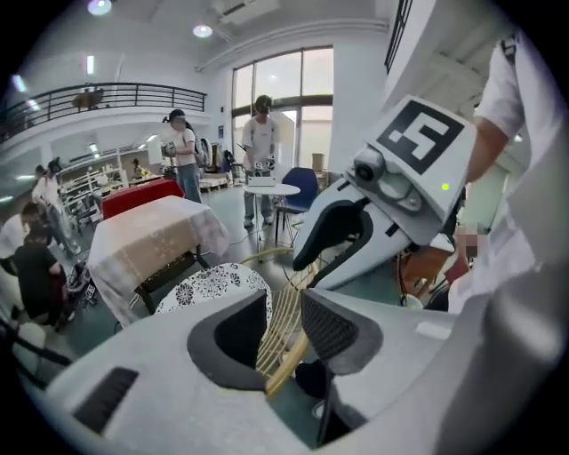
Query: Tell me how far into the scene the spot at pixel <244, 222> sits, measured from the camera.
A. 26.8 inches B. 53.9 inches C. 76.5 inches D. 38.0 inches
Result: C
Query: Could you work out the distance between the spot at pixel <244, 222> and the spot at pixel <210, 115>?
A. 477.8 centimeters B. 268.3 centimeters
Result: A
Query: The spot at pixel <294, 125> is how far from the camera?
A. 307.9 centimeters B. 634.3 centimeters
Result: A
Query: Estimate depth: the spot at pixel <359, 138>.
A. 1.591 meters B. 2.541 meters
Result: B
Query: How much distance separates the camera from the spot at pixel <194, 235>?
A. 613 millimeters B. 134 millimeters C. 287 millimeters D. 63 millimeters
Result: A
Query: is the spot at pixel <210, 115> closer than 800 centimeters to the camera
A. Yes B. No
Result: A
